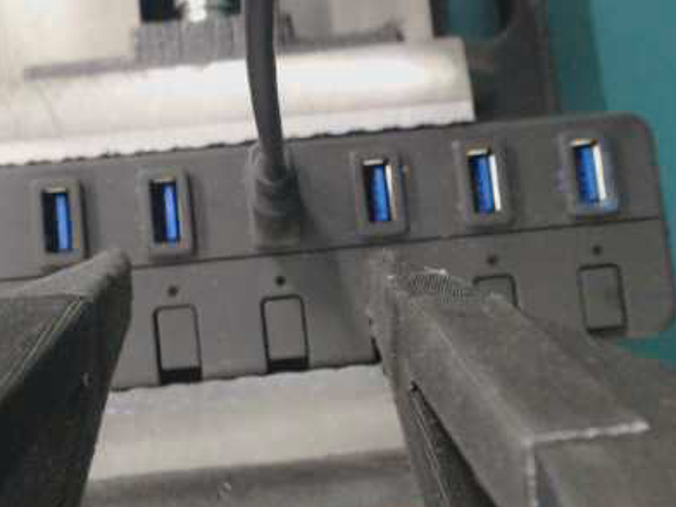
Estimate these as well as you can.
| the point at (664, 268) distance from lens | 0.227 m. |
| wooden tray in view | No. |
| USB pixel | (273, 202) |
